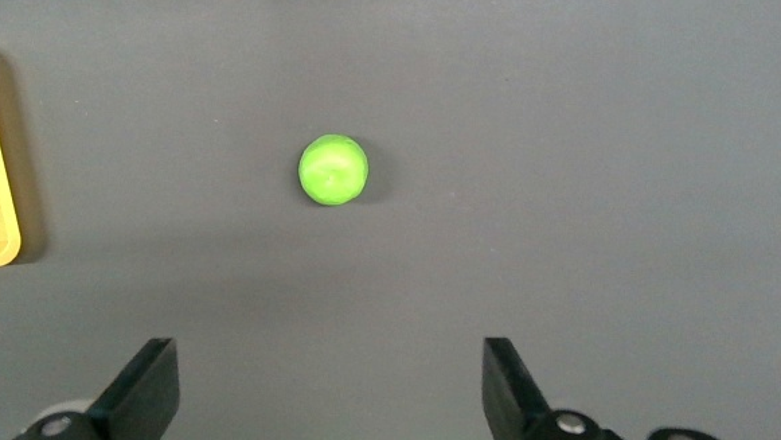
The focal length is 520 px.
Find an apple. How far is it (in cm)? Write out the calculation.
Location: (332, 171)
Edges: (297, 170), (368, 170)
Apparent span = 368 - 297 = 71 px
Real span: about 7.7 cm
Depth = focal length * real span / apparent span = 520 * 7.7 / 71 = 56.4 cm
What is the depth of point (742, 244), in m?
0.637
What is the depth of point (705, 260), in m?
0.641
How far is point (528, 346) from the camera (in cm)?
66.6
